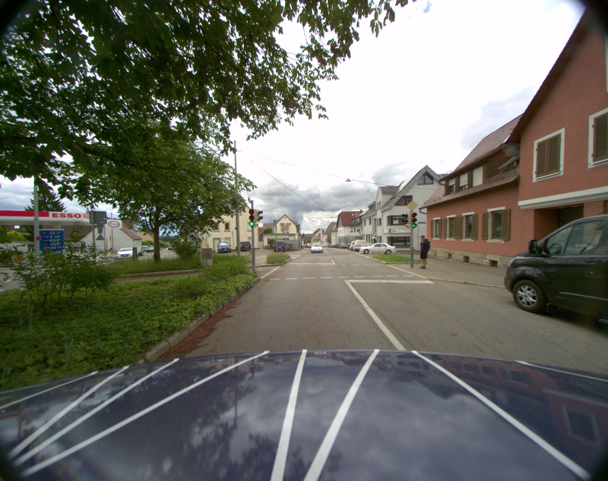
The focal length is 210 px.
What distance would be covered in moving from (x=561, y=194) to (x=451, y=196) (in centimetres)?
764

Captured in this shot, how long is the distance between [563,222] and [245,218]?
42129mm

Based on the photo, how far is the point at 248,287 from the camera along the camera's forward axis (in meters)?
6.73

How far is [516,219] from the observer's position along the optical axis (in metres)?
10.0

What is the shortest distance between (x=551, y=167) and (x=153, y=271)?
58.0ft

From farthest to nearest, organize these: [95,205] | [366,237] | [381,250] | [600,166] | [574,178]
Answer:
[366,237], [381,250], [574,178], [600,166], [95,205]

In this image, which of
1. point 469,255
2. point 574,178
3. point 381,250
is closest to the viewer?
point 574,178

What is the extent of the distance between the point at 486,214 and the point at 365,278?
8633mm

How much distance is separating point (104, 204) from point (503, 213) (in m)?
15.8

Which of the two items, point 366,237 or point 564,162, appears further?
point 366,237

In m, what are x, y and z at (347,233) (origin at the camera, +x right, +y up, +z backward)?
(15.24, 3.34, -76.67)

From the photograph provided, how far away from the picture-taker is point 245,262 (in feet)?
45.2

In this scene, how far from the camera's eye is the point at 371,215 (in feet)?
134

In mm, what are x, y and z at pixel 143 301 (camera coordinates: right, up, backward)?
(-3594, -1299, -4735)

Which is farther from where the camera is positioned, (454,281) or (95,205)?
(454,281)

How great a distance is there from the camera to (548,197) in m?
8.32

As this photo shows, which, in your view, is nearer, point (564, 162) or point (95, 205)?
point (95, 205)

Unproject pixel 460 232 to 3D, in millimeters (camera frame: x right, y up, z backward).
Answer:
(10455, 700, -14378)

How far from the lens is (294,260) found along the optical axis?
17.6 metres

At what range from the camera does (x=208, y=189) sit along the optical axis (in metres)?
5.88

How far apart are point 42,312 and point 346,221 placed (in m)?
76.0

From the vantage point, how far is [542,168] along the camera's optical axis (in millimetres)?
8516

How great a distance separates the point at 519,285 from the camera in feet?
16.5
